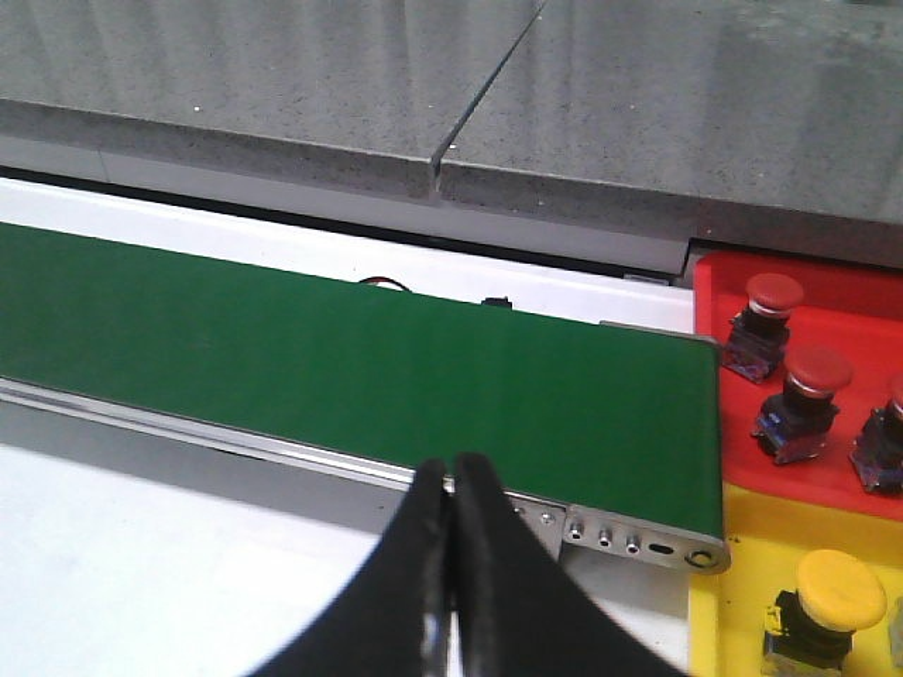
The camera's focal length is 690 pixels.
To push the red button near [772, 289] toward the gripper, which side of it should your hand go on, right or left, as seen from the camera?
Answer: Right.
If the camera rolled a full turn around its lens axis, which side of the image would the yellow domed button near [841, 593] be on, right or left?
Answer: Right.
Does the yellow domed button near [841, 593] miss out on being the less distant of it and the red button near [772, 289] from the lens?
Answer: No.
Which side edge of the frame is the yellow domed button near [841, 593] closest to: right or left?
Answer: Right.
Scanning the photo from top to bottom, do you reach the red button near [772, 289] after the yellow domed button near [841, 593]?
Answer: No.
